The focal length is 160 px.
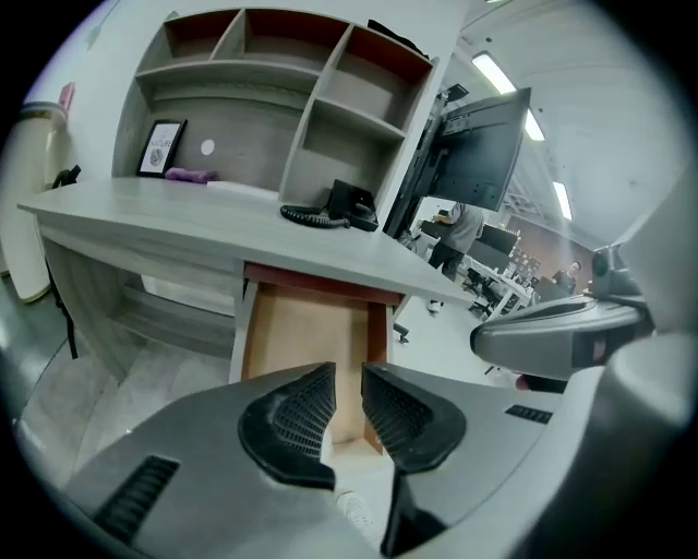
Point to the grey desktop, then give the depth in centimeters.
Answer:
(208, 224), 11.6 centimeters

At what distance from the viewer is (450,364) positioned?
1.209 m

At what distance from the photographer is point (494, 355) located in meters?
0.075

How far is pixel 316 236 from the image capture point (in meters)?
0.192

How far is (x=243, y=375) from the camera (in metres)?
0.152

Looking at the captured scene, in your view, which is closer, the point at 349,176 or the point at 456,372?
the point at 349,176

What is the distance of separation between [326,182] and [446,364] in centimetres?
154.4

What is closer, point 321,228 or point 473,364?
point 321,228

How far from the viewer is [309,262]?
0.123 metres

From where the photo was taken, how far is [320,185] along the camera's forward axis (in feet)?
1.582

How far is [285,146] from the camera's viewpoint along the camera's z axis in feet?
1.322

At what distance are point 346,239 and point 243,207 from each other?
6.29 inches

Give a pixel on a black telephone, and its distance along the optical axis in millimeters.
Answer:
(349, 204), 384 millimeters

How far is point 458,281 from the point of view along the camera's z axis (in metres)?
2.603

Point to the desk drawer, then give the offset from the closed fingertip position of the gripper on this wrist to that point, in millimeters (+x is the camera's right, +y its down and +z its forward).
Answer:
(311, 333), offset (-66, 29, 130)

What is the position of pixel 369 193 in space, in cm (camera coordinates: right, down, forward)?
(6.1, -26.9, 47.8)

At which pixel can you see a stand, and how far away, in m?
[410, 194], 0.912 m

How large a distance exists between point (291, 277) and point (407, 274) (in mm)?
133

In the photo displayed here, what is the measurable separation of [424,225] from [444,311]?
193.6cm

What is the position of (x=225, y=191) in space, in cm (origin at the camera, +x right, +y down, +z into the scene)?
(-29.0, -20.5, 30.1)

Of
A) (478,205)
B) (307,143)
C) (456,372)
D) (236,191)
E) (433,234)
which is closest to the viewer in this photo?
(236,191)
